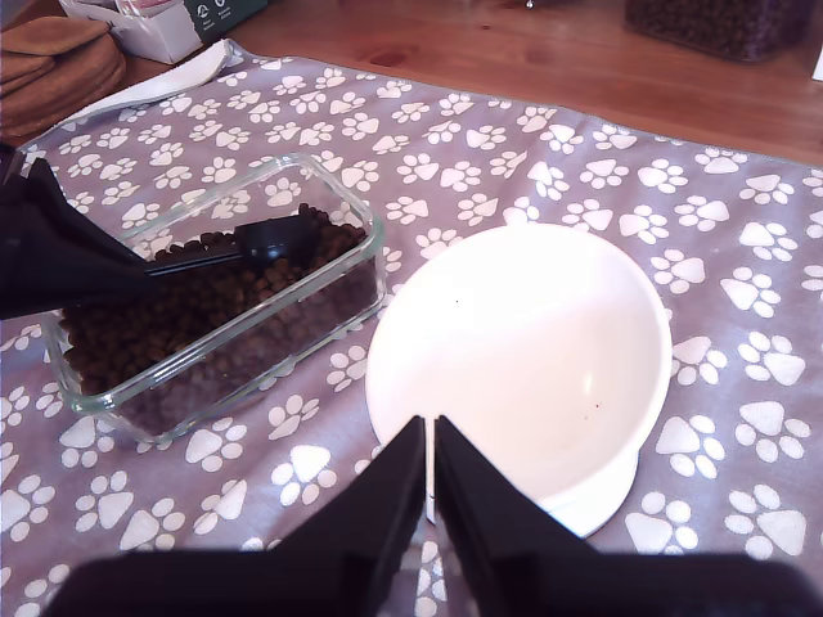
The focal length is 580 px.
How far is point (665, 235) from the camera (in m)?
0.371
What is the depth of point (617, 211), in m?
0.392
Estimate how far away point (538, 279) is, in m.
0.275
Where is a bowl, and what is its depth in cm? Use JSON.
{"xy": [530, 334], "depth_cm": 27.9}
